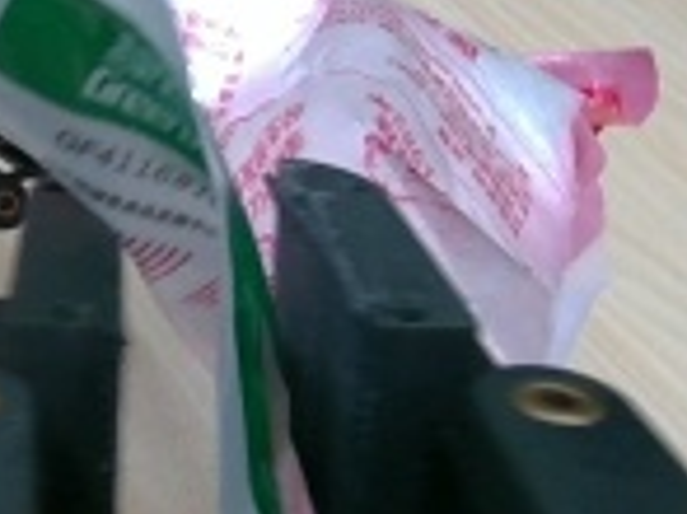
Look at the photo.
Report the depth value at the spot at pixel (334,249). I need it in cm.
The camera is 8.9 centimetres from the spot at pixel (334,249).

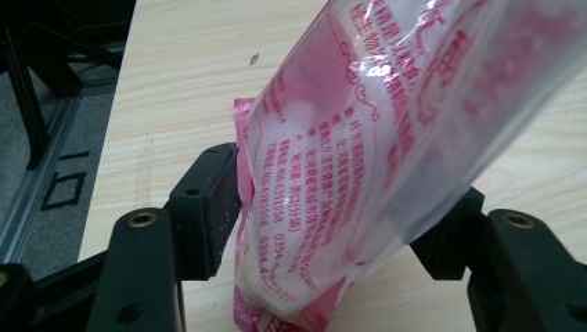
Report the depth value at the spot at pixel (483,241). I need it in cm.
The camera is 6.8 centimetres from the spot at pixel (483,241).

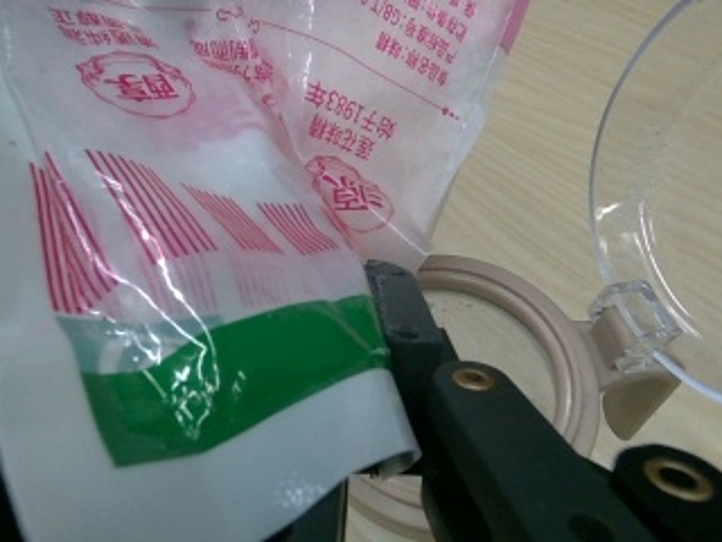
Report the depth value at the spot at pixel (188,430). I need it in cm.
The camera is 6.2 centimetres from the spot at pixel (188,430).

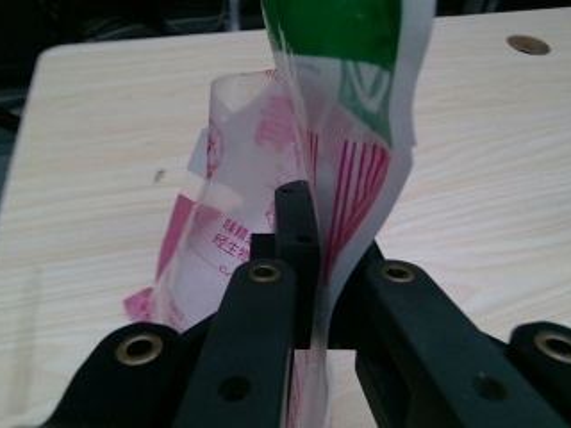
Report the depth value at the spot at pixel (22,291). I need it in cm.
The camera is 23.4 centimetres from the spot at pixel (22,291).

